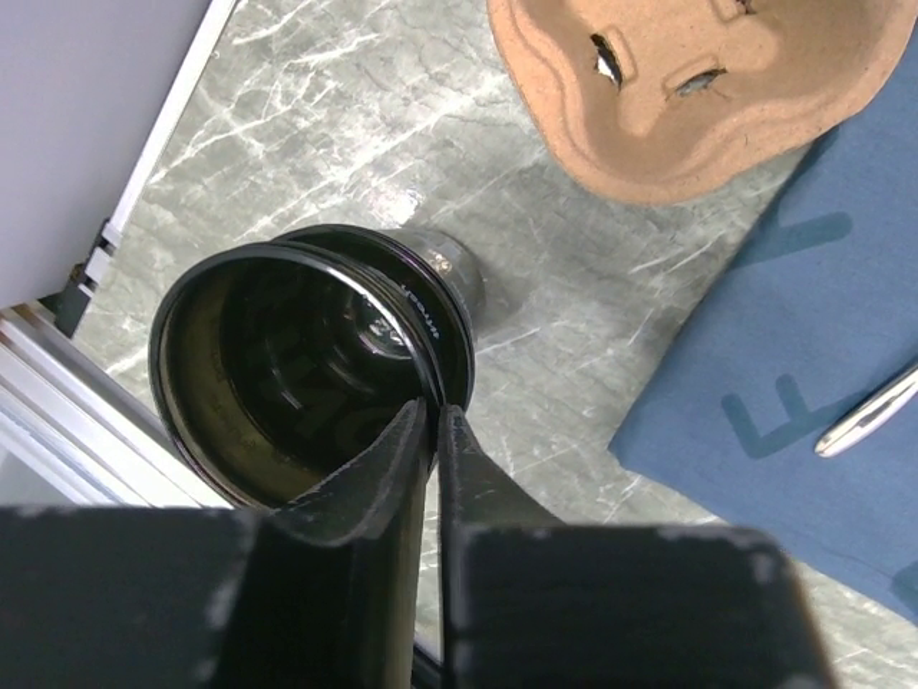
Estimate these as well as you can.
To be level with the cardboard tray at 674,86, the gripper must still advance 11.9 cm.
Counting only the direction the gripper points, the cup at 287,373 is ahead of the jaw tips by 3.4 cm.
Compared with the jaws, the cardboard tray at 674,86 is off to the right.
